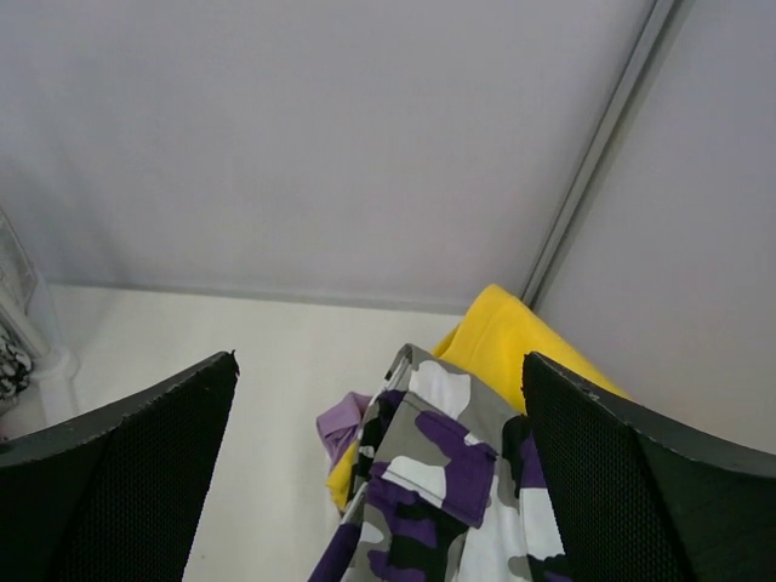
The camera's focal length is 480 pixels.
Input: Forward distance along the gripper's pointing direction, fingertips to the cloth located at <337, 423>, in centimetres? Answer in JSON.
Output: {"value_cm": 9.2}
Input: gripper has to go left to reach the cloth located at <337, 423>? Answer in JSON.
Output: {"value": true}
